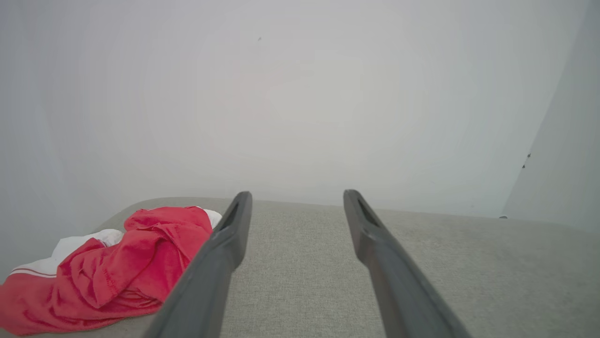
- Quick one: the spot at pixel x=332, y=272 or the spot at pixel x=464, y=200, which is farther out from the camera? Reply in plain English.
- The spot at pixel x=464, y=200 is deeper.
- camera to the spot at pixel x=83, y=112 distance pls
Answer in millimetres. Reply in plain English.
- Somewhere near 539 mm.
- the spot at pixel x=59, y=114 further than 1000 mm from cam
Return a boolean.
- False
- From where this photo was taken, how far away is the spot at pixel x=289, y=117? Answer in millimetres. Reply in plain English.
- I'd estimate 564 mm.
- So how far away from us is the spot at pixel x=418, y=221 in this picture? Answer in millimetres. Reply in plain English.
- About 404 mm from the camera.
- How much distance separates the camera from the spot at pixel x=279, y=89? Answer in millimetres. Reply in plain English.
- The depth is 540 mm.
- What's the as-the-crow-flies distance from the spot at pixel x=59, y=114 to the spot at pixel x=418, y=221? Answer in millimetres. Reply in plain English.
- Estimated: 845 mm.
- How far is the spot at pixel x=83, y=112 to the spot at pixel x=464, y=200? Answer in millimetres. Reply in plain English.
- Straight line: 1027 mm.
